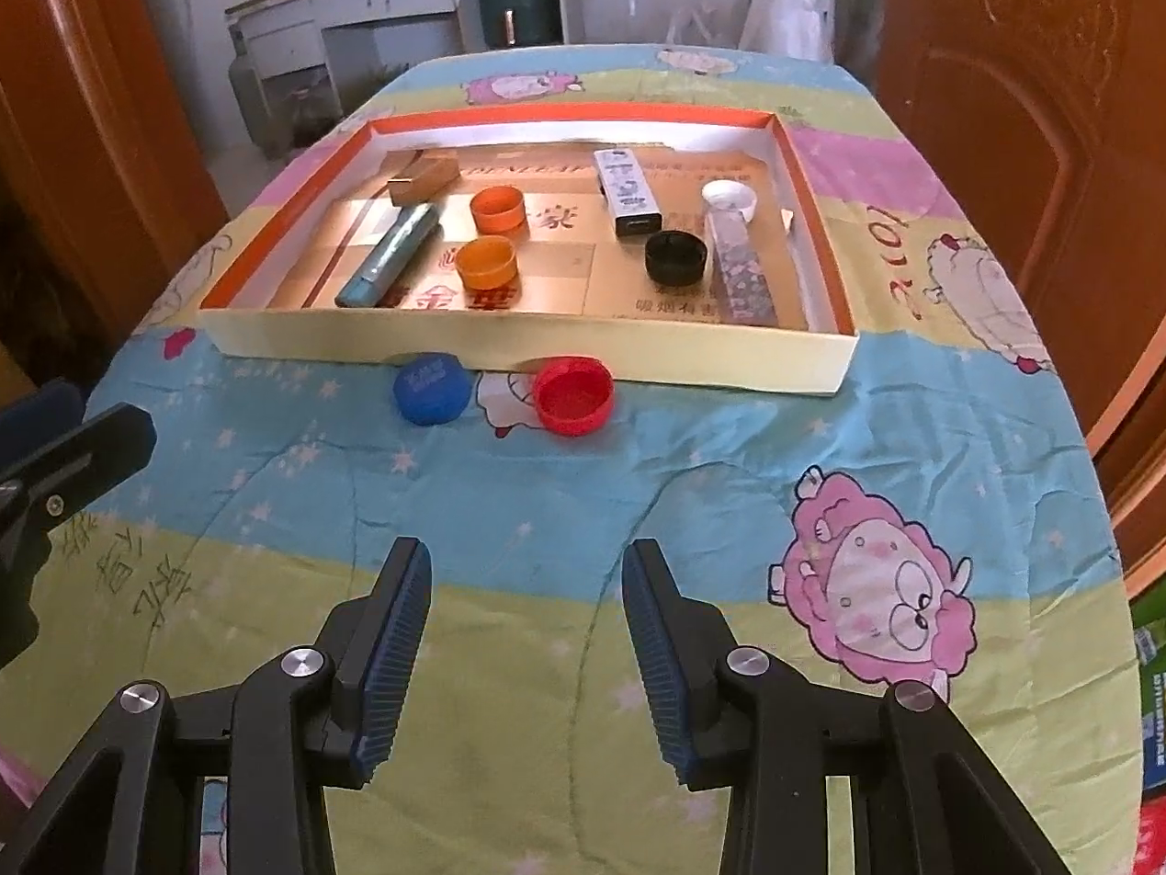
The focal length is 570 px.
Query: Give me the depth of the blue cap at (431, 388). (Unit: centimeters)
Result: That's 21.9 cm.
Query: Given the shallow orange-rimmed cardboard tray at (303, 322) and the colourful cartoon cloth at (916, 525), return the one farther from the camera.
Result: I'd go with the shallow orange-rimmed cardboard tray.
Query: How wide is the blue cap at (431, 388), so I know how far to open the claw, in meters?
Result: 0.031 m, roughly.
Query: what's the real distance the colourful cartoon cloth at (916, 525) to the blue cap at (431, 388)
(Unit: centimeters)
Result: The distance is about 19.1 cm.
